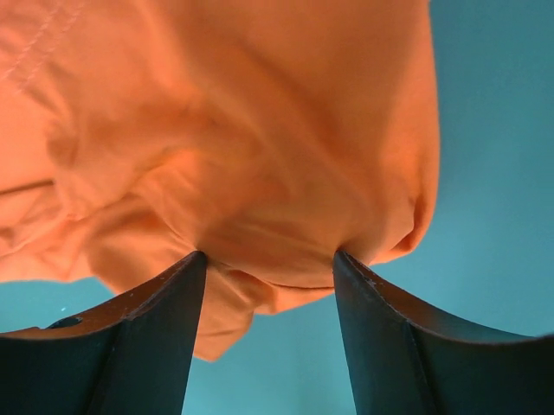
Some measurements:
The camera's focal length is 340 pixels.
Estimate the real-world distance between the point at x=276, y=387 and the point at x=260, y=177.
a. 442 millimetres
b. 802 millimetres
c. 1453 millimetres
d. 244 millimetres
d
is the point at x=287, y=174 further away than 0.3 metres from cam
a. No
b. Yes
a
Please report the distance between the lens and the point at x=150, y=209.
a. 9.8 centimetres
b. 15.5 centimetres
b
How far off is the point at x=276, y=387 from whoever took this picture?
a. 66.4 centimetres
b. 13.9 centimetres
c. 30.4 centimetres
c
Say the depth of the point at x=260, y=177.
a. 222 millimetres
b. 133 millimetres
b
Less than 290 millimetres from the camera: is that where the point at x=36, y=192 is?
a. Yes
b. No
a
